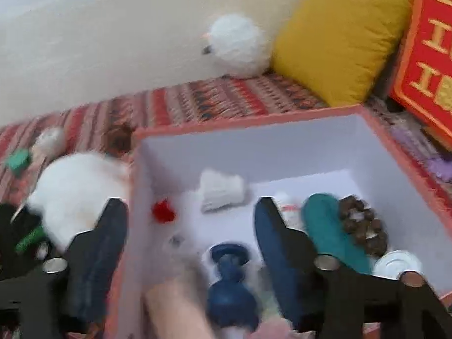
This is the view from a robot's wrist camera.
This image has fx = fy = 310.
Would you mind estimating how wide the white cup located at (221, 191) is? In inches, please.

2.9 in.

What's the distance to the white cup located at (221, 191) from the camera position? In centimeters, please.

42.6 cm.

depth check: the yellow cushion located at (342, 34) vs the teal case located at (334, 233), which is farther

The yellow cushion.

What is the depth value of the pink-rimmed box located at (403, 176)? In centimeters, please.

29.4 cm.

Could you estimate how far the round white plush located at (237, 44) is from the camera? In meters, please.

0.788 m.

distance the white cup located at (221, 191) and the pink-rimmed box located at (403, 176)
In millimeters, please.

247 mm.

